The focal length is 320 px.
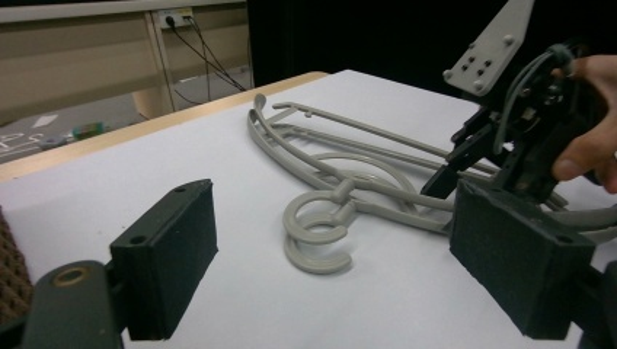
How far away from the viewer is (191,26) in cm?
155.6

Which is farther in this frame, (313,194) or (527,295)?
(313,194)

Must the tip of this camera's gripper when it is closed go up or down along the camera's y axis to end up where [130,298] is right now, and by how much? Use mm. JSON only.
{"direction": "down", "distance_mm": 19}

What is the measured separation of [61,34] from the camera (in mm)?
1243

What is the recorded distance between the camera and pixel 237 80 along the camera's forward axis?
1878 mm

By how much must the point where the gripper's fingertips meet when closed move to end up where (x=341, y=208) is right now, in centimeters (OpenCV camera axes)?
(2.1, 2.5, 18.8)

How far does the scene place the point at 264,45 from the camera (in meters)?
1.452

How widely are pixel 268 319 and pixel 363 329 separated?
0.064 meters

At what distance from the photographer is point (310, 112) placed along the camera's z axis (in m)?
0.431

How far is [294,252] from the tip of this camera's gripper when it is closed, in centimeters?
16.0

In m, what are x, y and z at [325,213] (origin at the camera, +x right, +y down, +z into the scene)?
(0.016, 0.036, 0.300)

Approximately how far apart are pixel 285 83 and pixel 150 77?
1173 mm

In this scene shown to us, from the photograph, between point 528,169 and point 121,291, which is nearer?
point 121,291

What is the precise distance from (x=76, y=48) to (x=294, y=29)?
0.910 m

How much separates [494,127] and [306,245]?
185 millimetres

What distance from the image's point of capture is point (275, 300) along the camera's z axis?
0.229 metres

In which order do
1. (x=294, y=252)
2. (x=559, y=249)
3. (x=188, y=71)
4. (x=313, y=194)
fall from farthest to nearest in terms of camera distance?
(x=188, y=71), (x=313, y=194), (x=294, y=252), (x=559, y=249)

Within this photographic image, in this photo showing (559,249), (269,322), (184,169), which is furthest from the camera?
(184,169)

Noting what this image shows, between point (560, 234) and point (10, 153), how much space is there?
7.355 feet

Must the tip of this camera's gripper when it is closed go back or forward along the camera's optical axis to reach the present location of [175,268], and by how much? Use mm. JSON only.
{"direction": "back", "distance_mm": 39}

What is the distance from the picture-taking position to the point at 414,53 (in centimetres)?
102.4

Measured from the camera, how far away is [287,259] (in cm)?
26.1

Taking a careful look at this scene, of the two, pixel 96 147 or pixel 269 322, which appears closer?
pixel 269 322

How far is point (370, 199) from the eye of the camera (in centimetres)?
32.5

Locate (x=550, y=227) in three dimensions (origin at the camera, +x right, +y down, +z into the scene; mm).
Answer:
(53, 12, 69)

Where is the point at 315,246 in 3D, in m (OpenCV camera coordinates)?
(0.005, 0.062, 0.273)

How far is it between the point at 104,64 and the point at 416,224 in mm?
1586
